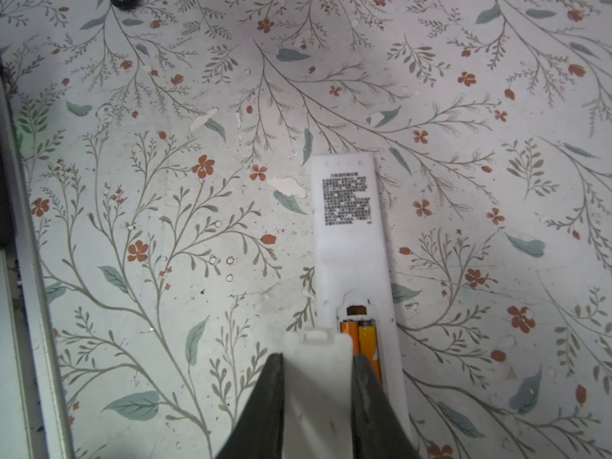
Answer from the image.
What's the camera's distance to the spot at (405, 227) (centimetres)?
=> Roughly 19.0 cm.
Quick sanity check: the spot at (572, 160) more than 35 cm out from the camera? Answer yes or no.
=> No.
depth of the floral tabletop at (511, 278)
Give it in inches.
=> About 6.8 in from the camera.
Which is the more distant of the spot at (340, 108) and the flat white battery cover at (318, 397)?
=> Farther: the spot at (340, 108)
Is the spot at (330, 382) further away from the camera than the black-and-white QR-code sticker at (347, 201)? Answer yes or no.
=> No.
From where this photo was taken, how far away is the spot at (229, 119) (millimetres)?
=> It's 230 mm away.
